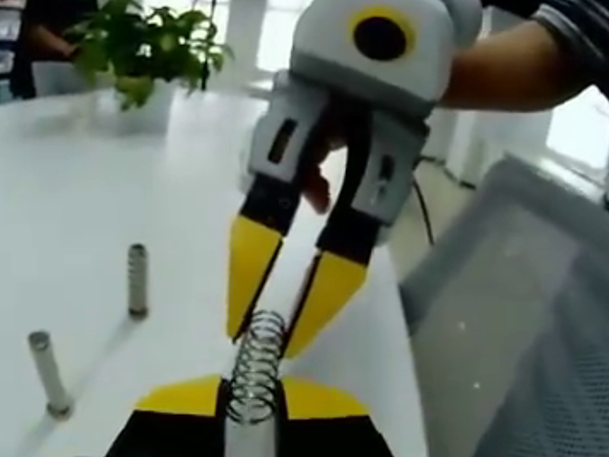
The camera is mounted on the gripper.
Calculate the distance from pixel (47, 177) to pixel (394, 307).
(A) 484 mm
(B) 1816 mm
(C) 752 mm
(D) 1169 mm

A

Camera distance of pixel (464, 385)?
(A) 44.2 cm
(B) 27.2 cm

B

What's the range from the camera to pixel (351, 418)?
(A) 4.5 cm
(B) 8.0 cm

B

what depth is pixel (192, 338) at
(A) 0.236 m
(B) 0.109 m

A

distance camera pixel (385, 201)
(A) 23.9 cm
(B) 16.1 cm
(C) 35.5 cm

B

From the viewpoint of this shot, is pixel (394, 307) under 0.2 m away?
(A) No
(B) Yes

A

